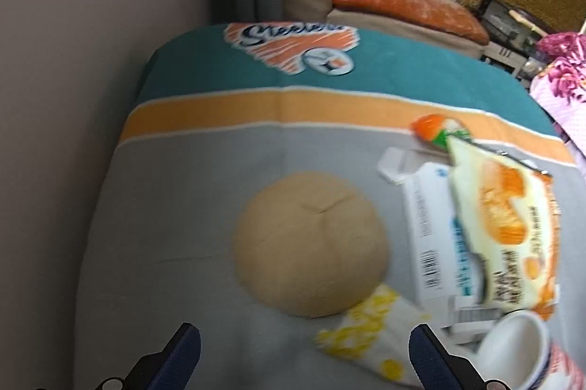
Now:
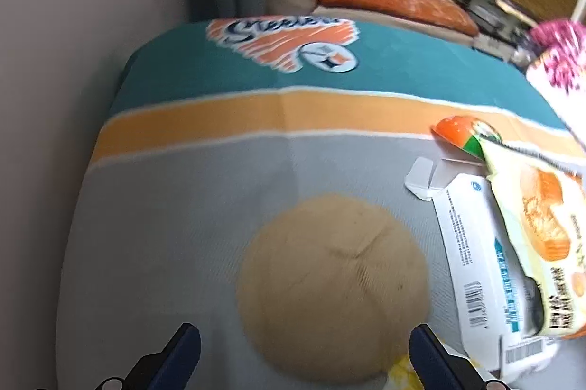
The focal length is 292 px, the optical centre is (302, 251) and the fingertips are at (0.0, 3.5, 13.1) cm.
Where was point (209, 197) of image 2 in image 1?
[215, 171]
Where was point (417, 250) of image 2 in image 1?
[378, 217]
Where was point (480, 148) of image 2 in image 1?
[445, 142]
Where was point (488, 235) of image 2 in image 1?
[446, 214]
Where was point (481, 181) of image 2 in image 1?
[446, 170]
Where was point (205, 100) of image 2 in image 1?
[218, 95]
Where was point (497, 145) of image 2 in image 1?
[461, 140]
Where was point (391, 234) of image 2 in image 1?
[354, 200]
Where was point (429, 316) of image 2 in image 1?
[387, 272]
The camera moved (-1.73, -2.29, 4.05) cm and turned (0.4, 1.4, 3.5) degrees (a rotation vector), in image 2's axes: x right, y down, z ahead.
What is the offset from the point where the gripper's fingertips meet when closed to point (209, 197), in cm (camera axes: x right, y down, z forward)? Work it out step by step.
In image 1: (215, 171)
Lens distortion: too large to triangulate
Depth by eye ≈ 16.9 cm
Right of the camera ≈ -5.6 cm
Down from the camera ≈ -3.3 cm
From the fingertips = (right, down, depth) − fingertips = (-5.6, -3.3, 16.9) − (0.0, 3.5, 13.1) = (-5.6, -6.8, 3.8) cm
Between the fingers? no
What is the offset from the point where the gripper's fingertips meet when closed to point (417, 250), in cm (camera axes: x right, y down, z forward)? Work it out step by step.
In image 1: (378, 217)
Lens distortion: too large to triangulate
Depth by eye ≈ 13.9 cm
Right of the camera ≈ 5.8 cm
Down from the camera ≈ 0.0 cm
From the fingertips = (right, down, depth) − fingertips = (5.8, 0.0, 13.9) − (0.0, 3.5, 13.1) = (5.8, -3.5, 0.8) cm
Between the fingers? no
